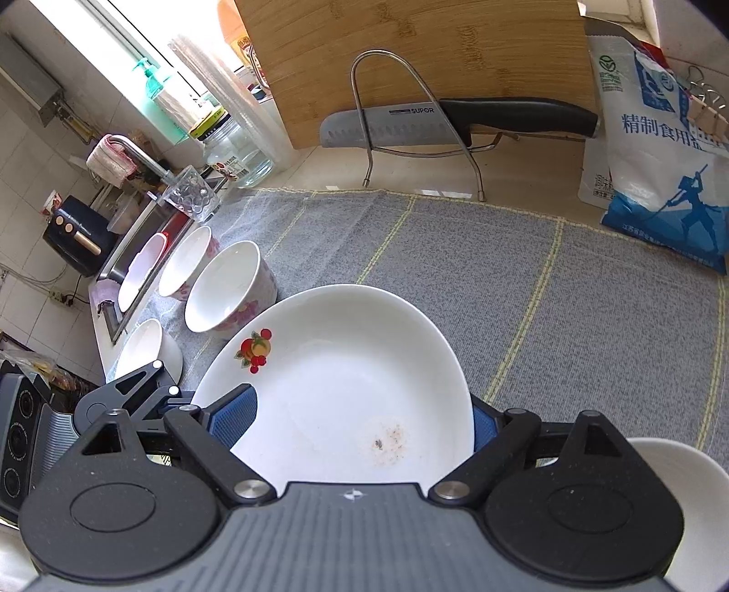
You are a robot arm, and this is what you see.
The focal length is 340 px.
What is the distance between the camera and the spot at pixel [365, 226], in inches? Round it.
13 in
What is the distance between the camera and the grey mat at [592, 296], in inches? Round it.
7 in
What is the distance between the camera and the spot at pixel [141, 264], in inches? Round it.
29 in
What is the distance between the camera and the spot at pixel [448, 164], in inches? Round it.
13 in
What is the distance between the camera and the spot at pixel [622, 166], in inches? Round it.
7 in
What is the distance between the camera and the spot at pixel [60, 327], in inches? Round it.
58 in
